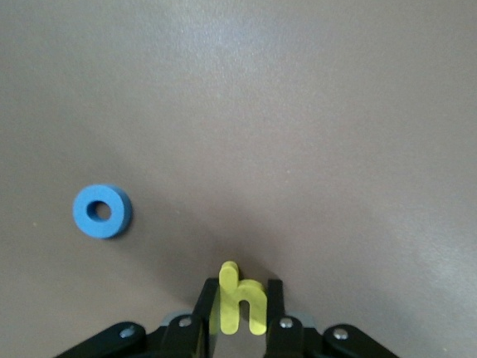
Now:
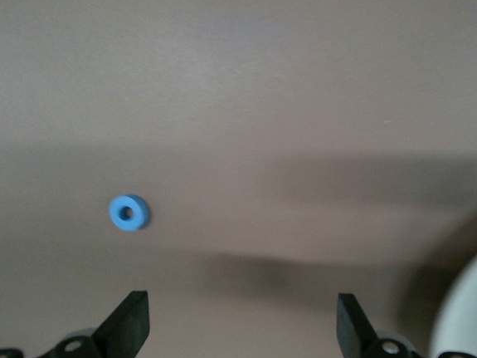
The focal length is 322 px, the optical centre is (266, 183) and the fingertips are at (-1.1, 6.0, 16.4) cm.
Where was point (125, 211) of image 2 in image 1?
[97, 207]
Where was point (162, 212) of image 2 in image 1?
[145, 224]
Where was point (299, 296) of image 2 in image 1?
out of view
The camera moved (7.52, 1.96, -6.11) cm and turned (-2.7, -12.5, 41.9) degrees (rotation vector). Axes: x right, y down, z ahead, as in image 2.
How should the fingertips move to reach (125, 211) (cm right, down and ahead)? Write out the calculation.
Same point in image 1: (97, 207)
Lens distortion: small
With the camera's turn undone = (97, 207) rotated by (2.7, 12.5, -41.9) degrees = (222, 267)
Parallax in x = 222 - 125 = 97 px
Pixels from centre = 222 - 266 = -44 px
Depth = (focal length × move right - pixels from centre × move ahead) / parallax = (322 × 7.52 - (-44) × (-6.11)) / 97 = (2421.44 - 268.84) / 97 = 2152.6 / 97 = 22.2 cm
Right of the camera = (x - centre x) × depth / focal length = (125 - 266) × 22.2 / 322 = -9.7 cm
Down from the camera = (y - centre y) × depth / focal length = (211 - 183) × 22.2 / 322 = 1.9 cm
From the fingertips = (right, down, depth) - fingertips = (-9.7, 1.9, 22.2) - (-1.1, 6.0, 16.4) = (-8.6, -4.1, 5.8) cm
If I closed now, would that point be between the fingertips? no
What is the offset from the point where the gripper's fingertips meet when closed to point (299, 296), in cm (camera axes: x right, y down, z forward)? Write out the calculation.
Same point in image 1: out of view, so can't triangulate
Depth ≈ 22.1 cm
Right of the camera = (x - centre x) × depth / focal length = (299 - 266) × 22.1 / 322 = 2.3 cm
Down from the camera = (y - centre y) × depth / focal length = (296 - 183) × 22.1 / 322 = 7.8 cm
From the fingertips = (right, down, depth) - fingertips = (2.3, 7.8, 22.1) - (-1.1, 6.0, 16.4) = (3.4, 1.8, 5.7) cm
If I closed now, would that point be between the fingertips? no
